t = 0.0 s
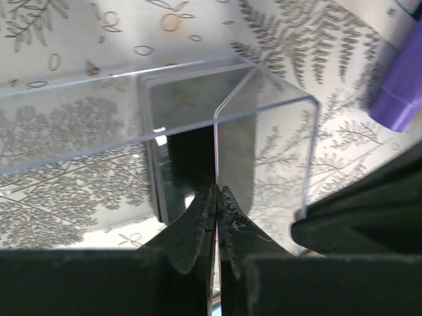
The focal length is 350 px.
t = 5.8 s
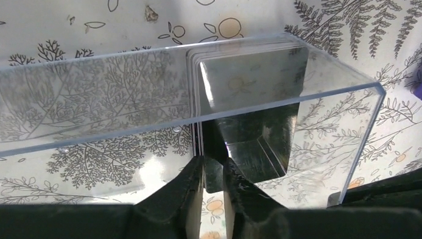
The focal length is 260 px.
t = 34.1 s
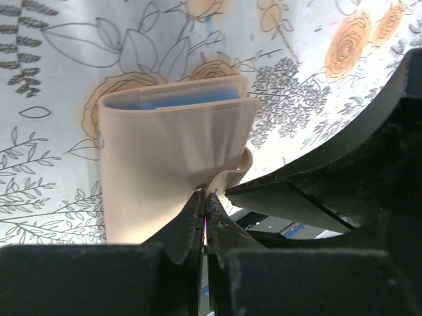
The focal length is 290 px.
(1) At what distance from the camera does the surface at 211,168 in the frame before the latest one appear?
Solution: 15.0 centimetres from the camera.
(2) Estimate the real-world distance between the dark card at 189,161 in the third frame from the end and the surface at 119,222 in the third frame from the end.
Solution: ~5.7 centimetres
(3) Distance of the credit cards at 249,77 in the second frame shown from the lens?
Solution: About 13.8 centimetres from the camera.
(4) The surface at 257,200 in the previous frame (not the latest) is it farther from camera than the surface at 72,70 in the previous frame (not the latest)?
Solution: Nope.
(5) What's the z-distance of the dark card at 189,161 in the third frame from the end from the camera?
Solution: 18.8 centimetres or so.
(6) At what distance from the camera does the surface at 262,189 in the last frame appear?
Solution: That's 14.4 centimetres.
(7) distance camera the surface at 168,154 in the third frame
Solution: Around 12.4 centimetres.
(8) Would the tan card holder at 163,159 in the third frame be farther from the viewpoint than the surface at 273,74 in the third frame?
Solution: Nope.
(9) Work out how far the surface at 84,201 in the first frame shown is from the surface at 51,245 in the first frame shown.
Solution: 3.2 centimetres
